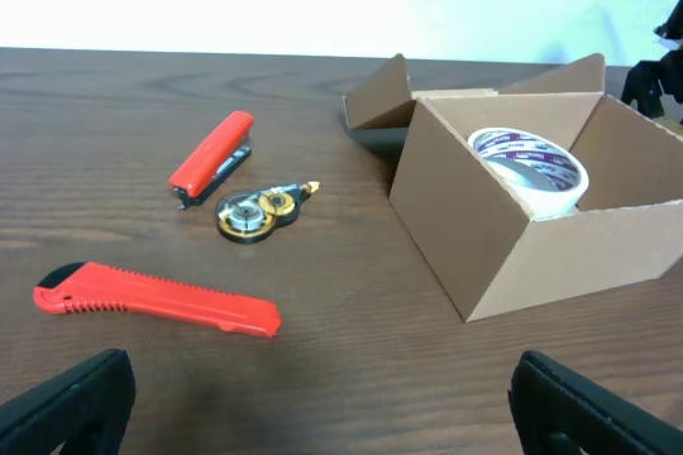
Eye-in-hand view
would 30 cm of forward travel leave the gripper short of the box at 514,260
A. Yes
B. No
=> B
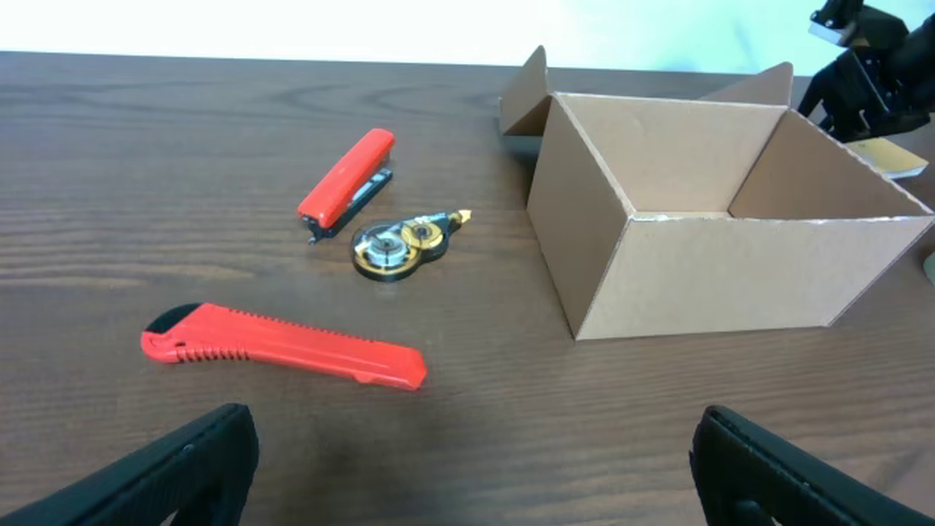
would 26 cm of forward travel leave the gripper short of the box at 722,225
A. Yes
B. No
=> B
